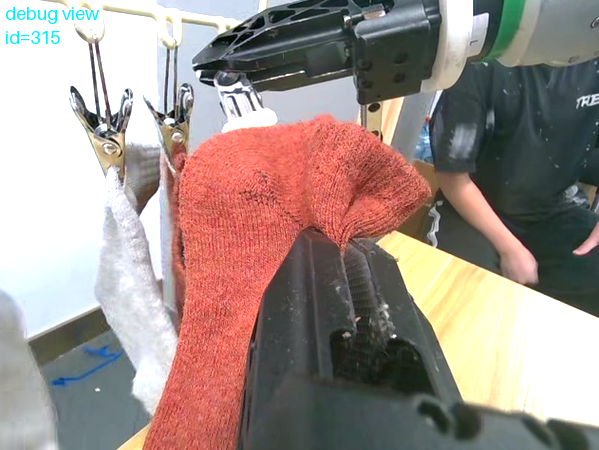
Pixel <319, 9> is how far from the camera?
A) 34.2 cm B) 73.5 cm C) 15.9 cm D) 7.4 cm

C)

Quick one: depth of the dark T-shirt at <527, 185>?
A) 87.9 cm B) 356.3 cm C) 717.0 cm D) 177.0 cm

A)

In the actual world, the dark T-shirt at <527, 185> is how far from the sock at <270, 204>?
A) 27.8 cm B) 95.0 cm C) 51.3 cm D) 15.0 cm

B)

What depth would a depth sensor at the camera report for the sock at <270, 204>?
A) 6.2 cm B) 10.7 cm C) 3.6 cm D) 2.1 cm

B)

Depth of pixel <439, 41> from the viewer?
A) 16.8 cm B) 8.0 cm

A)

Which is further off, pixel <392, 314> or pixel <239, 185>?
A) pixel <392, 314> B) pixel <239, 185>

B)

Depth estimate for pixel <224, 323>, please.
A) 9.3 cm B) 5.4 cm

A)

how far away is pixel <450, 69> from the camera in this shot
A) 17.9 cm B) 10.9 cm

A)

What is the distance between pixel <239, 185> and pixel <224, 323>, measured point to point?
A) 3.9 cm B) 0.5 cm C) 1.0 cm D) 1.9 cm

A)

